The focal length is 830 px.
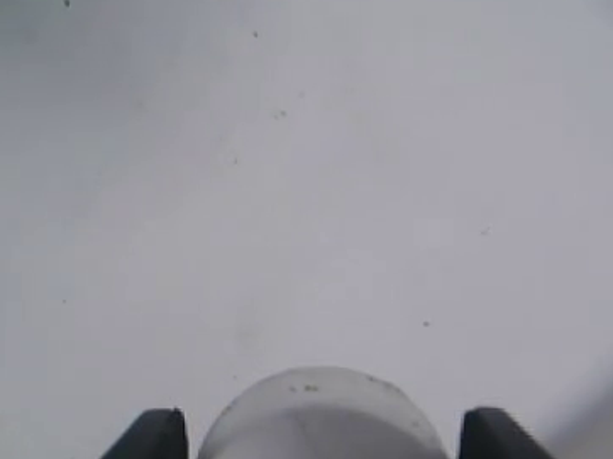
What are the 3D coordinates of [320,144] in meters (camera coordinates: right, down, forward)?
(0.003, -0.020, 0.194)

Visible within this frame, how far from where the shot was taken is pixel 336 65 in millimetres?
192

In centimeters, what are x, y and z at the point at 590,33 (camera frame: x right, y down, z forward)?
(6.3, -4.3, 18.5)

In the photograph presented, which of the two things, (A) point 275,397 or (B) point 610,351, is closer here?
(A) point 275,397

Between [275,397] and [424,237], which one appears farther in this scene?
[424,237]

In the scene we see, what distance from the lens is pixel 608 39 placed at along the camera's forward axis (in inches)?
7.28

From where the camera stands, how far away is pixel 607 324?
0.190 metres

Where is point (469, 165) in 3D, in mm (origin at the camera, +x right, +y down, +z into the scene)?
(37, -15, 191)

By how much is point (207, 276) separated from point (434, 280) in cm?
5.4

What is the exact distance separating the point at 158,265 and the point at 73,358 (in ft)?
0.104

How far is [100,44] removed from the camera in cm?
19.7

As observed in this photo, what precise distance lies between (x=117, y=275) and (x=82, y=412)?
3.6cm

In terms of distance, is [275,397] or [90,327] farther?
[90,327]

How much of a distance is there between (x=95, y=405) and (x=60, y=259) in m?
0.037

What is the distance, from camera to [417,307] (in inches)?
7.66

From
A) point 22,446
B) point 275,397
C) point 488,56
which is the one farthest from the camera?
point 22,446

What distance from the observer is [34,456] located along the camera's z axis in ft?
0.683

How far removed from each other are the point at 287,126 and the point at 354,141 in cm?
1.6

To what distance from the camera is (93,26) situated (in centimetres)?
19.7

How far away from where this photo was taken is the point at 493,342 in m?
0.193

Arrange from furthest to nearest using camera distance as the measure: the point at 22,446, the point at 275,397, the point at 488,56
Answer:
the point at 22,446
the point at 488,56
the point at 275,397

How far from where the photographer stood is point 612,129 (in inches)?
7.34
